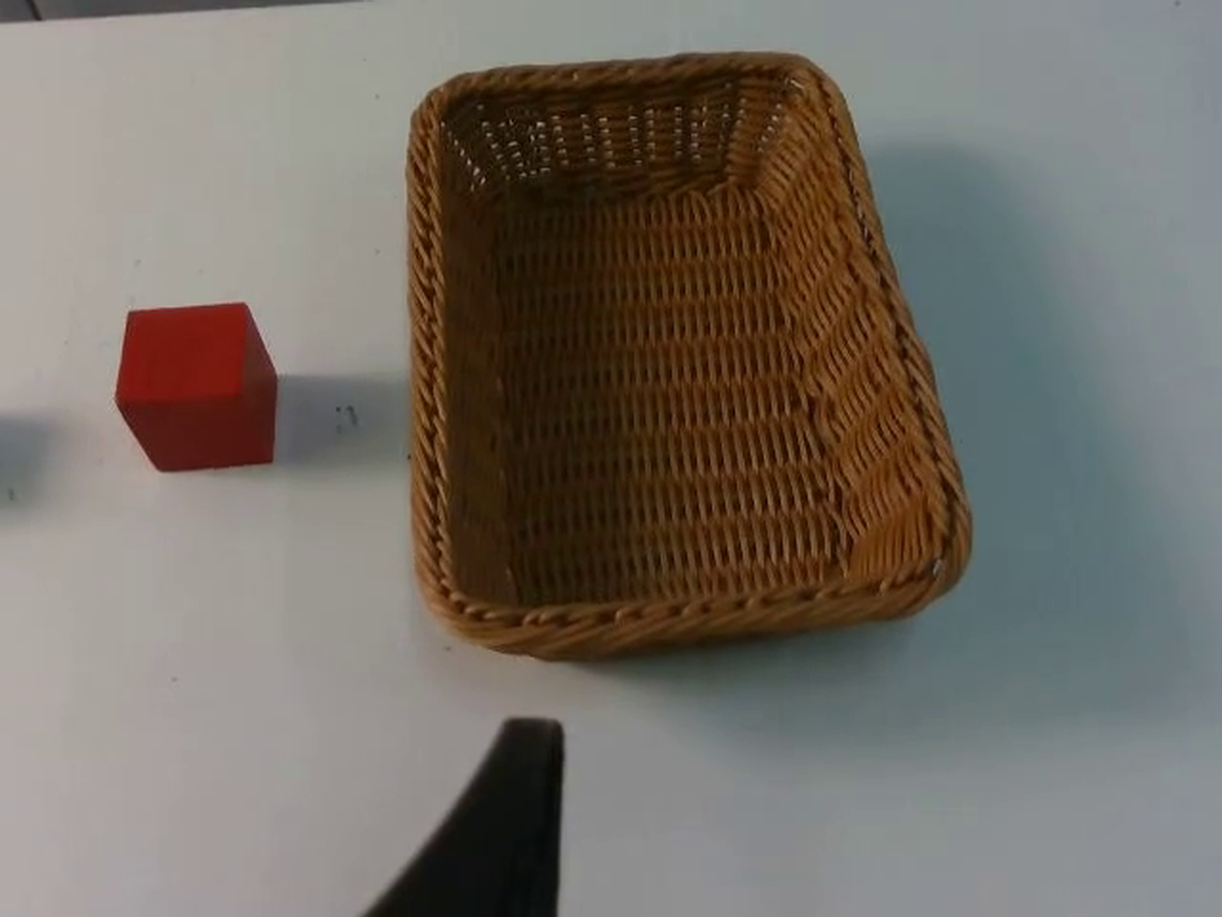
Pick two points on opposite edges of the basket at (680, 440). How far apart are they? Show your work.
Actual size ~ 19.8 cm
Edge pixels: (413, 373), (914, 332)
Size in pixels = sqrt((914 - 413)**2 + (373 - 332)**2) = 503 px
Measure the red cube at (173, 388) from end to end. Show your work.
Actual size ~ 7.0 cm
Edge pixels: (116, 393), (276, 381)
Size in pixels = sqrt((276 - 116)**2 + (393 - 381)**2) = 160 px
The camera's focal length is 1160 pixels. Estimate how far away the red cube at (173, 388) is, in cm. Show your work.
Depth = focal length * actual size / size in pixels = 1160 * 7.0 / 160 = 50.8 cm
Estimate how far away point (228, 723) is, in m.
0.45
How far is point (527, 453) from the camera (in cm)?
50.8
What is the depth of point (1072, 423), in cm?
51.8
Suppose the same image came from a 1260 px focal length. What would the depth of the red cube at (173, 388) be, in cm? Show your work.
Depth = focal length * actual size / size in pixels = 1260 * 7.0 / 160 = 55.1 cm
